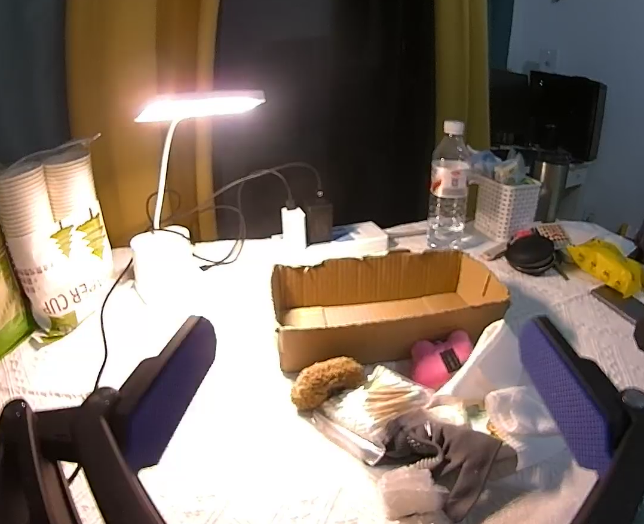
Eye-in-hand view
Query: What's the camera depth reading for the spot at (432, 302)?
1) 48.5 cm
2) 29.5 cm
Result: 1)
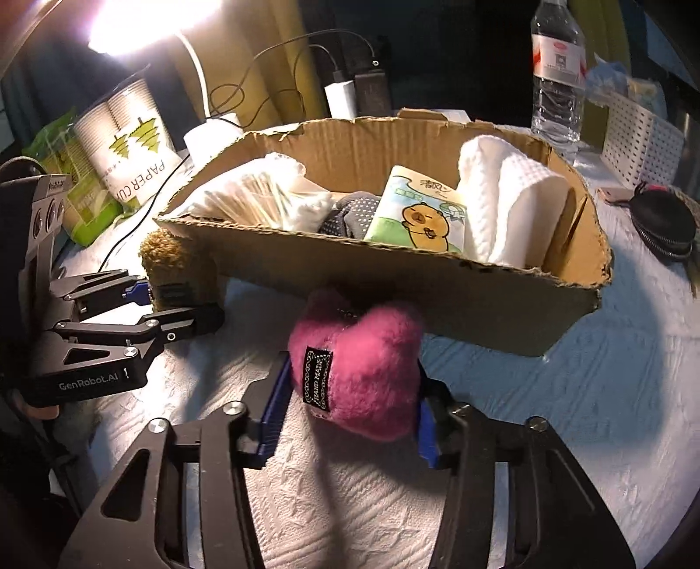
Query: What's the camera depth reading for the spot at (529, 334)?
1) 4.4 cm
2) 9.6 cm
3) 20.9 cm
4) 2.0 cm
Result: 2)
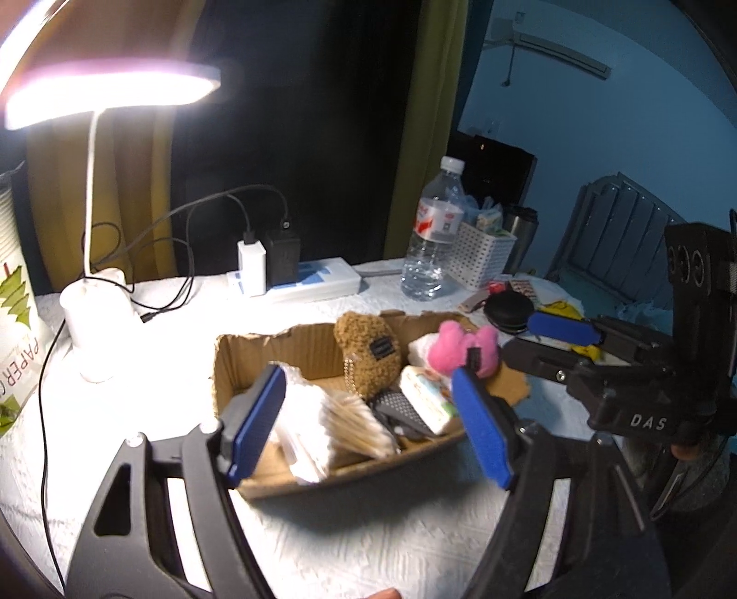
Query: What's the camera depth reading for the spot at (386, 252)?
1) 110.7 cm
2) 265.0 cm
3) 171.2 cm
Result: 1)
